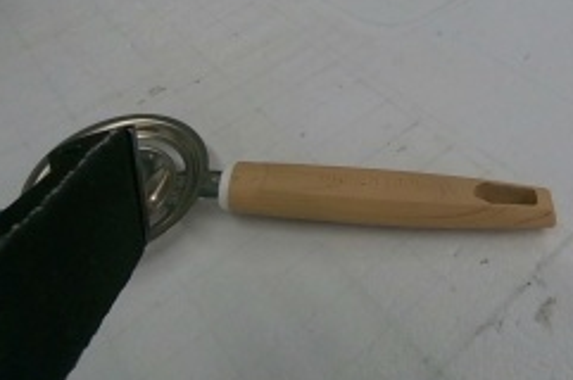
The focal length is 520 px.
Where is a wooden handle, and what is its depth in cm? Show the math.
Location: (372, 198)
Opposite edges: (222, 186), (552, 210)
Apparent size = √((552 - 222)² + (210 - 186)²) = 331 px
True size ≈ 11.8 cm
Depth = focal length × true size / apparent size = 520 × 11.8 / 331 = 18.5 cm
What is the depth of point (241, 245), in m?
0.194
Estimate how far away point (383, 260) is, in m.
0.185
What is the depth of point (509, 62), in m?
0.256
